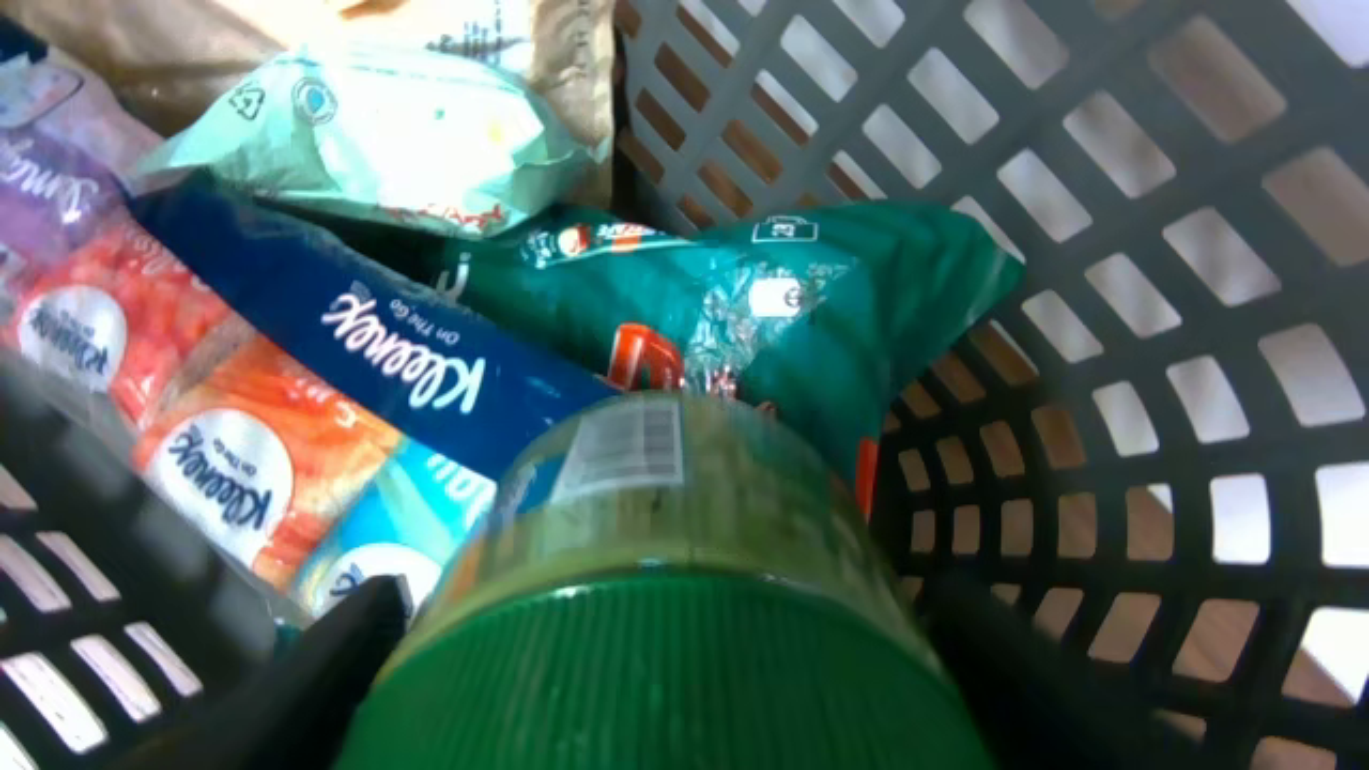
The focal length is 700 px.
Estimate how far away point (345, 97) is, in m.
0.196
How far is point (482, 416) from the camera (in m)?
0.140
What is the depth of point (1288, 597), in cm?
15.1
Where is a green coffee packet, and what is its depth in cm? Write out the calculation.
Pixel: (407, 137)
Endpoints: (217, 102), (585, 170)
Size in the image = √((585 − 217)² + (170 − 102)²) = 374 px
Real size ≈ 10.5 cm
Distance from the camera = focal length × real size / size in the image = 700 × 10.5 / 374 = 19.7 cm
